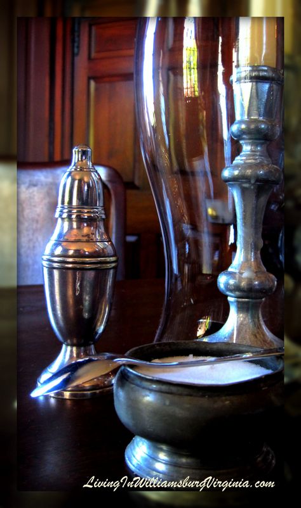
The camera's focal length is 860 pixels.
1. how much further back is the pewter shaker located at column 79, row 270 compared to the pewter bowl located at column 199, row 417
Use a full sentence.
Depth-wise, the pewter shaker located at column 79, row 270 exceeds the pewter bowl located at column 199, row 417 by 10.2 centimetres.
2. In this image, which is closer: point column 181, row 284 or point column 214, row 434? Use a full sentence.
Between point column 214, row 434 and point column 181, row 284, the nearer to the camera turns out to be point column 214, row 434.
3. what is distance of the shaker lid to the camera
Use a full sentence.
Looking through the camera, the shaker lid is about 45.6 centimetres away.
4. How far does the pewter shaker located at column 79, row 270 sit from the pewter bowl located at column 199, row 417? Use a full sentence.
The estimated distance from the pewter shaker located at column 79, row 270 to the pewter bowl located at column 199, row 417 is 12.9 centimetres.
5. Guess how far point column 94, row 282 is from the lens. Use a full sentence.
Point column 94, row 282 sits 44.2 centimetres from the camera.
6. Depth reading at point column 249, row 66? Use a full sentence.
The depth of point column 249, row 66 is 43.3 centimetres.
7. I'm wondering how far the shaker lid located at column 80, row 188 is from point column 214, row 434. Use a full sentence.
The estimated distance from the shaker lid located at column 80, row 188 to point column 214, row 434 is 17.1 centimetres.
